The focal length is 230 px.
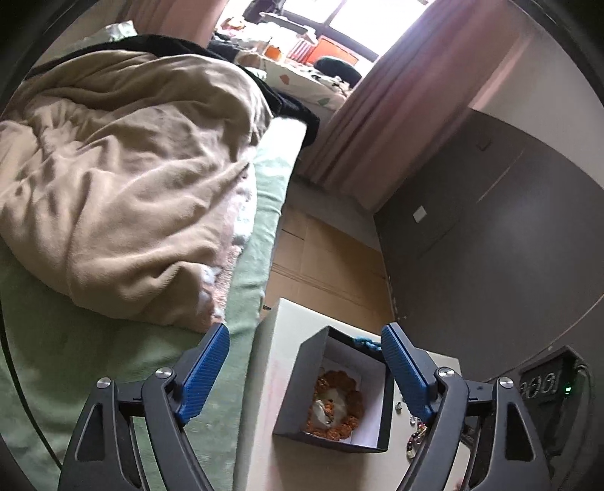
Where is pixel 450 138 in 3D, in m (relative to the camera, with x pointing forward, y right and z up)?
(1.149, 0.965, 0.815)

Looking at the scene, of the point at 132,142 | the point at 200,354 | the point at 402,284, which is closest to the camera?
the point at 200,354

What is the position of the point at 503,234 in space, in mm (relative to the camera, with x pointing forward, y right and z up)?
(685, 815, 113)

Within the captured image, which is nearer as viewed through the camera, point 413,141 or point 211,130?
point 211,130

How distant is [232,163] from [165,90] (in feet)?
0.69

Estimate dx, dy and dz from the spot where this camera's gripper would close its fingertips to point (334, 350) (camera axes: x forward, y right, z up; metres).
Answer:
(0.121, 0.035, -0.066)

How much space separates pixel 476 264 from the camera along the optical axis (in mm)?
778

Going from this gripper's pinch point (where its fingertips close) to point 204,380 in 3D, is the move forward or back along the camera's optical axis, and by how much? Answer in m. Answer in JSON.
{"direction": "back", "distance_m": 0.049}

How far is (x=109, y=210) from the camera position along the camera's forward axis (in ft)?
0.51

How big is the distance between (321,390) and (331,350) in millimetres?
51

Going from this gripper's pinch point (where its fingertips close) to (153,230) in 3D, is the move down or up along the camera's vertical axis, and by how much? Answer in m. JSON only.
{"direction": "up", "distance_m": 0.066}

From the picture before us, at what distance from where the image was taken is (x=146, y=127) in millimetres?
236

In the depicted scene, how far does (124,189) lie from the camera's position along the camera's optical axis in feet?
0.58

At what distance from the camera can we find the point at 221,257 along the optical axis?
268mm

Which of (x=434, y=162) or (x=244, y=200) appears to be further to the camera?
(x=434, y=162)

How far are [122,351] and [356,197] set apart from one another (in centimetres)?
163.1

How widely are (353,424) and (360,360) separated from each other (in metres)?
0.08

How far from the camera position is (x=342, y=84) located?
115.9 cm

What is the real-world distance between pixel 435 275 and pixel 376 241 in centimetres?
59.0

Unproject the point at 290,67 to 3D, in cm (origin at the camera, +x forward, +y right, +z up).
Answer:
(111.1, -8.7, 126.2)

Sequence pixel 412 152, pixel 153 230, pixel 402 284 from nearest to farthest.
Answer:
1. pixel 153 230
2. pixel 402 284
3. pixel 412 152

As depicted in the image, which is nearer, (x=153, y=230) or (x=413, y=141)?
(x=153, y=230)

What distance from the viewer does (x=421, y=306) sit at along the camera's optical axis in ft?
3.25

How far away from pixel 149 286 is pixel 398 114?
1505 mm

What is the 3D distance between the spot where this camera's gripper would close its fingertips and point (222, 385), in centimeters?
13.5

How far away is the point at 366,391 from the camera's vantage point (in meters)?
0.25

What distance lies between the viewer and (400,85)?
3.218 feet
